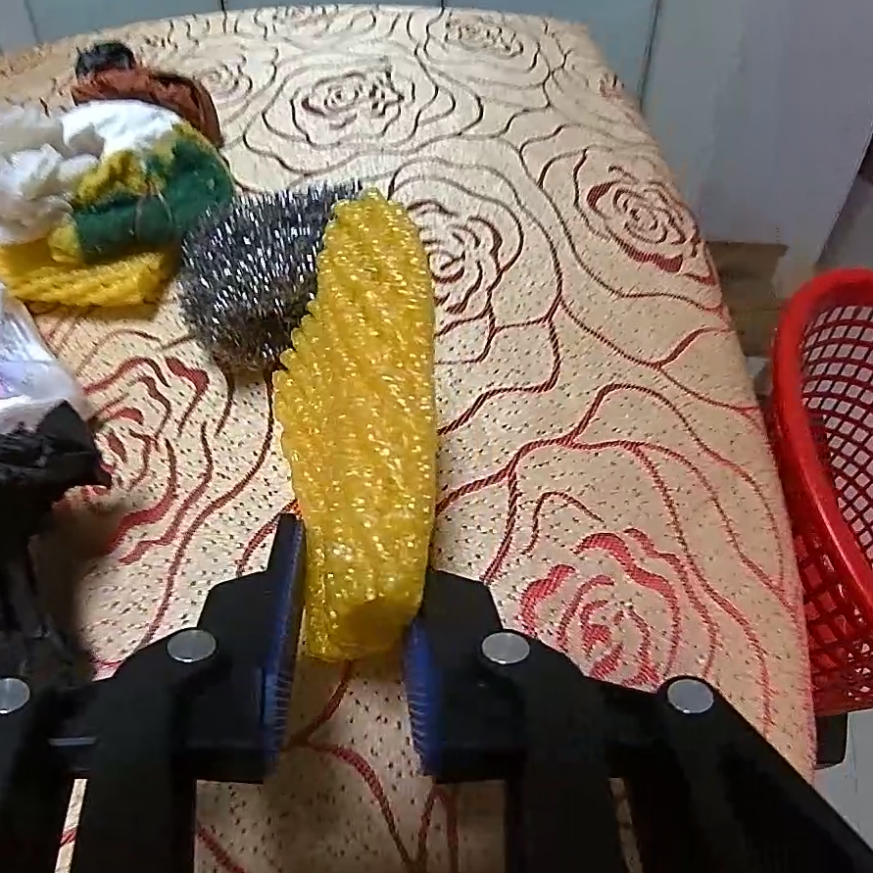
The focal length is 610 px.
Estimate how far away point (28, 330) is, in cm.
17.7
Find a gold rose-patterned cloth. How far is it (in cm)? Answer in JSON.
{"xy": [606, 466], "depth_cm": 15.5}
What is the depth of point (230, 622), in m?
0.086
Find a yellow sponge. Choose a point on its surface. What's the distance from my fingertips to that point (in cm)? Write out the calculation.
Where the fingertips would meet: pixel (353, 553), depth ≈ 12.9 cm
Yellow sponge: pixel (356, 382), depth ≈ 10.6 cm
Ahead = object depth - fingertip depth = 10.6 - 12.9 = -2.3 cm
Right of the fingertips ≈ 0.0 cm
Down from the fingertips ≈ -3.7 cm
Total distance = √(ahead² + right² + down²) = √((-2.3)² + 0.0² + (-3.7)²) = 4.4 cm
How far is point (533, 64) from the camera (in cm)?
33.2
